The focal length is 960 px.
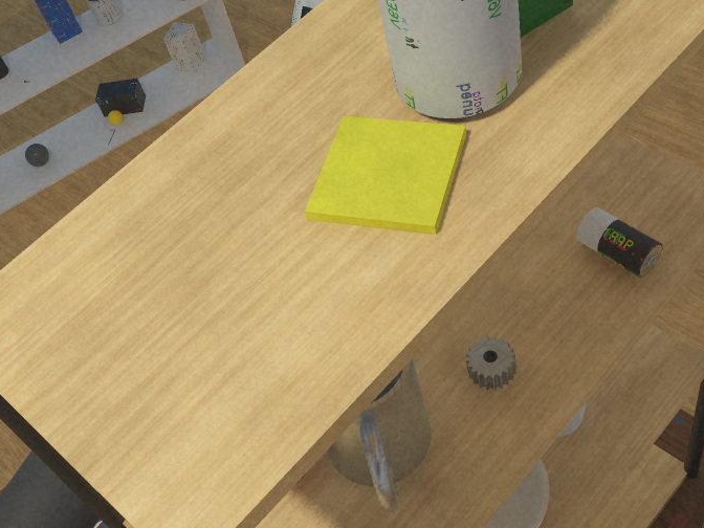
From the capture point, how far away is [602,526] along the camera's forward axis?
0.980 meters

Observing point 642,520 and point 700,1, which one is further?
point 642,520

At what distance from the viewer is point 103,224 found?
1.470 ft

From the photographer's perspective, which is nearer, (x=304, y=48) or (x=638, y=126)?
(x=304, y=48)

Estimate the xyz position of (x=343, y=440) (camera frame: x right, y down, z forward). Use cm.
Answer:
(-0.5, 9.8, 53.5)

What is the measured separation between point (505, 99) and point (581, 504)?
444 millimetres

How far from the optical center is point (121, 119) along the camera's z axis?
2.789 m

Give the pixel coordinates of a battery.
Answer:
(619, 242)

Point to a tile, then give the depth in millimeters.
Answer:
(388, 174), 426 millimeters

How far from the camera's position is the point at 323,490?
0.585m

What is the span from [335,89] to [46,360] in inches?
7.43

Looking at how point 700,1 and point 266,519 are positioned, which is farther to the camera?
point 266,519

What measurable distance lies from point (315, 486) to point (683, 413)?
0.601m

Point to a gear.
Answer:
(490,363)

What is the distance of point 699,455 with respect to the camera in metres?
0.960

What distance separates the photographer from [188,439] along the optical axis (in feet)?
1.214

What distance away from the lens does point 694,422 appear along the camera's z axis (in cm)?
91.7

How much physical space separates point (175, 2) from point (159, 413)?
95.15 inches

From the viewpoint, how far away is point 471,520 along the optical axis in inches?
21.91

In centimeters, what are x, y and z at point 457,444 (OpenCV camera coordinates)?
(6.4, 11.0, 58.7)
